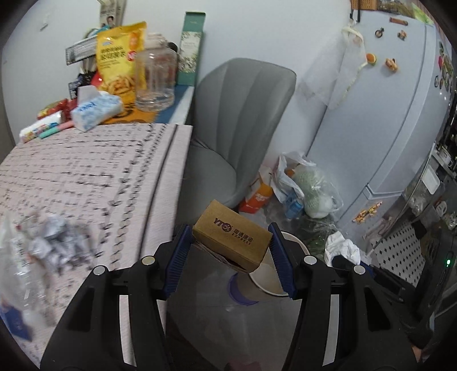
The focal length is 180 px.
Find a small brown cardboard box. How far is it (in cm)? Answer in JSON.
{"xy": [226, 232], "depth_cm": 10.3}
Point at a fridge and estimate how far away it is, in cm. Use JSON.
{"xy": [372, 143], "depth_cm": 55.8}
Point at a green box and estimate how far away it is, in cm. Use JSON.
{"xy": [191, 54], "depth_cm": 58.2}
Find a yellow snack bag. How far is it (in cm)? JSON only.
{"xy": [122, 54], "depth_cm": 37.9}
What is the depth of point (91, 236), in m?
0.17
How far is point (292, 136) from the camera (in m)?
1.00
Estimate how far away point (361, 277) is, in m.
0.05
